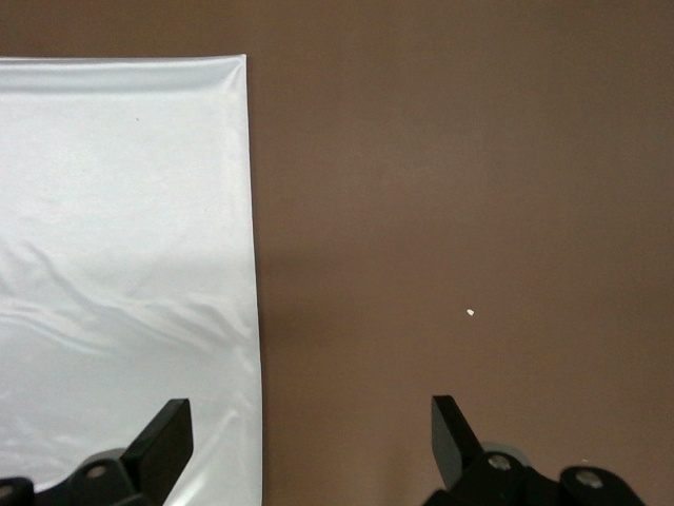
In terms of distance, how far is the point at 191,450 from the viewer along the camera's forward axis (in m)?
0.15

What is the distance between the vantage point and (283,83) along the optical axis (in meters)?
0.53

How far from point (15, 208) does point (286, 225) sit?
367 mm

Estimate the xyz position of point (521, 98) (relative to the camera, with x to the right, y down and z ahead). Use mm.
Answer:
(242, -208, 538)

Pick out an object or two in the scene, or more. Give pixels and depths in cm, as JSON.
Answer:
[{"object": "cloth", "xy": [115, 211], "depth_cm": 54.8}]

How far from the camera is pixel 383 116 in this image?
539mm

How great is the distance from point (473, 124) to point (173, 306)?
0.48m

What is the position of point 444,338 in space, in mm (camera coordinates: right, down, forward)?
(149, 119, 577)

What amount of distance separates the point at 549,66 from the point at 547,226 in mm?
210

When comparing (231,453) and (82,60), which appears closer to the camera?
(82,60)

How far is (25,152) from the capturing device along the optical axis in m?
0.54

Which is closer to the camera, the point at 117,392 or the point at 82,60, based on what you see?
the point at 82,60

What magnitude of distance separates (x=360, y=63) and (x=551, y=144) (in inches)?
10.93

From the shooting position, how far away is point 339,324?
0.57 meters

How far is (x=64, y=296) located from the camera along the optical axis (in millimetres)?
560

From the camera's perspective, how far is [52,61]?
52.2cm

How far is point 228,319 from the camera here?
56.8cm
